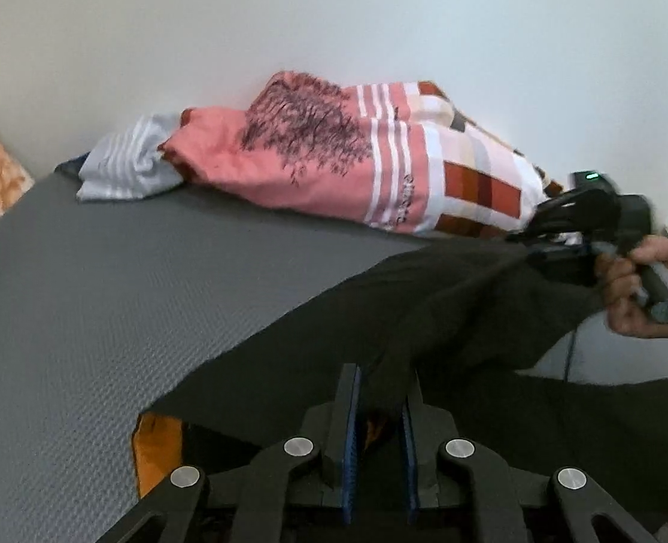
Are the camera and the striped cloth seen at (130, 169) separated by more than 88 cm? no
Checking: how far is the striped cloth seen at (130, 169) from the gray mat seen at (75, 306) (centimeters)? It's about 21.3 cm.
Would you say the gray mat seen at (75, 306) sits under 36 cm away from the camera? yes
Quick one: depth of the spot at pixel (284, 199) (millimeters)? About 446 mm.
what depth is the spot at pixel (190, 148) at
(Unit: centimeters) About 42.2 cm from the camera.
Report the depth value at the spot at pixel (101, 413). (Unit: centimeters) Approximately 20.3 cm.
